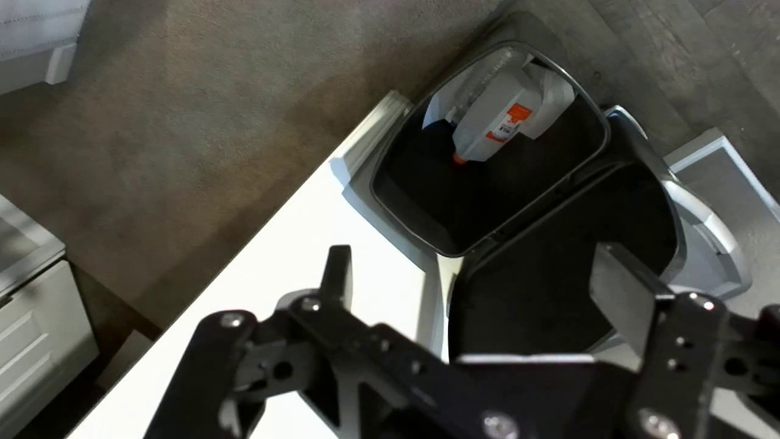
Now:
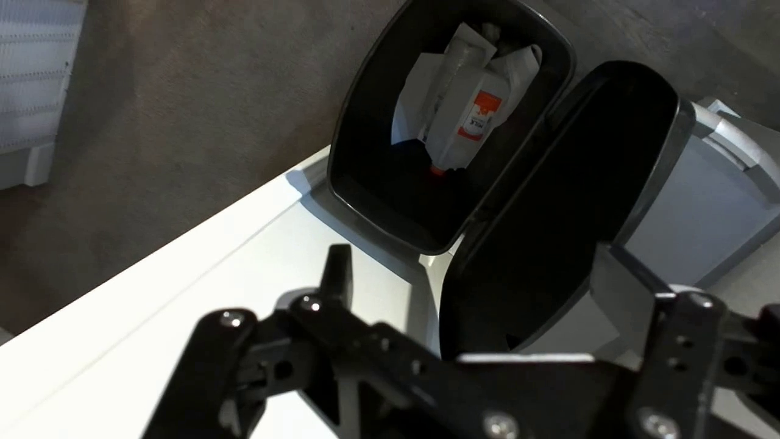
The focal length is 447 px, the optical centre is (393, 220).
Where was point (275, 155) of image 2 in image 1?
[302, 100]
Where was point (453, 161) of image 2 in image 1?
[476, 155]
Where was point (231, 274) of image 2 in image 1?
[293, 276]
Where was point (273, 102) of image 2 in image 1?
[307, 49]
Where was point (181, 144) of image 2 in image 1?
[209, 71]
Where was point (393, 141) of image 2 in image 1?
[424, 125]
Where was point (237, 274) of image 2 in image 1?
[297, 276]
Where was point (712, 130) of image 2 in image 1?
[701, 222]
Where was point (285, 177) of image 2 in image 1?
[329, 165]
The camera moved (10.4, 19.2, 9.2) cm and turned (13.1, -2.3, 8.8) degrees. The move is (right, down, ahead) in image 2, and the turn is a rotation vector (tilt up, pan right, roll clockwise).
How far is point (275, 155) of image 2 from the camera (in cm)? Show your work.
Same point in image 1: (302, 100)
Lens distortion: small
With the camera's turn undone = (302, 100) rotated by (-13.1, 2.3, -8.8) degrees = (314, 218)
Shift in y = 218 - 155 = 63 px
Pixels from centre = 218 - 220 = -2 px
Depth = (focal length * move down - pixels from centre * move ahead) / shift = (447 * 19.2 - (-2) * 9.2) / 63 = (8582.4 - (-18.4)) / 63 = 8600.8 / 63 = 136.5 cm
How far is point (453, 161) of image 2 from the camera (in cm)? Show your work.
Same point in image 1: (476, 155)
Lens distortion: small
With the camera's turn undone = (476, 155) rotated by (-13.1, 2.3, -8.8) degrees = (491, 244)
Shift in y = 244 - 161 = 83 px
Pixels from centre = 244 - 220 = 24 px
Depth = (focal length * move down - pixels from centre * move ahead) / shift = (447 * 19.2 - 24 * 9.2) / 83 = (8582.4 - 220.8) / 83 = 8361.6 / 83 = 100.7 cm
